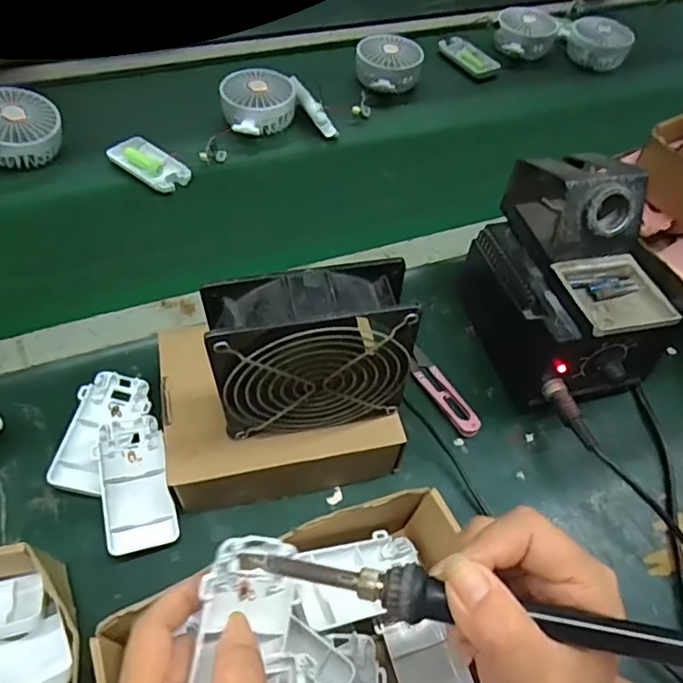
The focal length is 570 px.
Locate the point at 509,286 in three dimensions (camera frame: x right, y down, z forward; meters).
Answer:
(0.136, -0.044, 0.459)

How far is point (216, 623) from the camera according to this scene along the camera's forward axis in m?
0.267

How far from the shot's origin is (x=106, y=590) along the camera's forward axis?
1.226 ft

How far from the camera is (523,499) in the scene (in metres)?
0.431

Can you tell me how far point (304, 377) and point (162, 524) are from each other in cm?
15.1

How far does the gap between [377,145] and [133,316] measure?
376mm

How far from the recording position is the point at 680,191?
560mm

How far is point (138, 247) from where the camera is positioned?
25.30 inches

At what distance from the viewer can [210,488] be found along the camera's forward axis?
385mm

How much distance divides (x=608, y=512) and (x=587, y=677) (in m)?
0.225

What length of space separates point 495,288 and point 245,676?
34.7cm

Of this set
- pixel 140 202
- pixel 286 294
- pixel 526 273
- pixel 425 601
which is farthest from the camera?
pixel 140 202

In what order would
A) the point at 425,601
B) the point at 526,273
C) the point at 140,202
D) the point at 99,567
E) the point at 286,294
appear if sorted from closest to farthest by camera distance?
the point at 425,601 → the point at 286,294 → the point at 99,567 → the point at 526,273 → the point at 140,202

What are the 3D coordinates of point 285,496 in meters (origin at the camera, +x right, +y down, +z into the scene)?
(-0.041, 0.114, 0.421)

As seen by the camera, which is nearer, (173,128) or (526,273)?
(526,273)

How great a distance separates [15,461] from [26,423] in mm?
31

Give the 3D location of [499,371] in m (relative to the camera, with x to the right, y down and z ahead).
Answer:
(0.139, 0.027, 0.502)

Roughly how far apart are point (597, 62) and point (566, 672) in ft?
2.908

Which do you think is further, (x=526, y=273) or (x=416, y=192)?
(x=416, y=192)

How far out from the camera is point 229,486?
0.391 metres

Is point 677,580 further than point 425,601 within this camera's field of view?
Yes

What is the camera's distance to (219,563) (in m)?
0.271

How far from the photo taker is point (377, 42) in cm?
75.9
